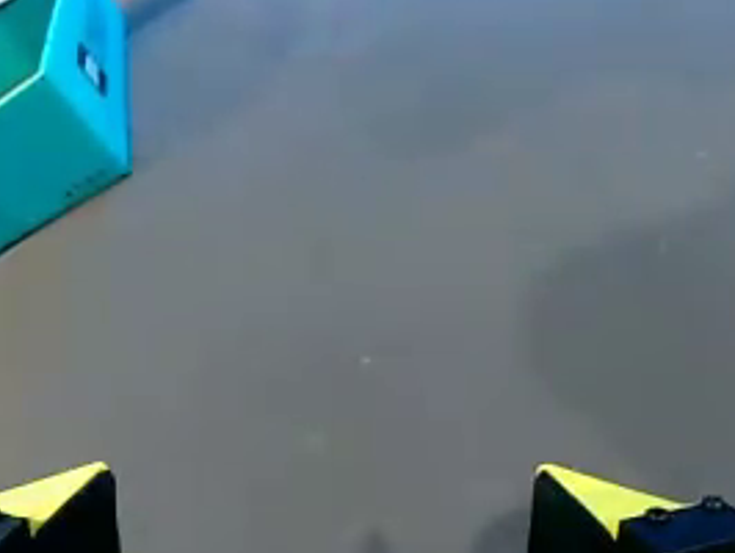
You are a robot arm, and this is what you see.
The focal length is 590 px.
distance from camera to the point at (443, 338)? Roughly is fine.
349 mm
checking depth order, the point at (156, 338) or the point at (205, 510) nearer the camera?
The point at (205, 510)
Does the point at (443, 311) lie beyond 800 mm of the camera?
No
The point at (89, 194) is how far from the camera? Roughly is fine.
522 mm
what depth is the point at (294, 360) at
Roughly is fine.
369 mm
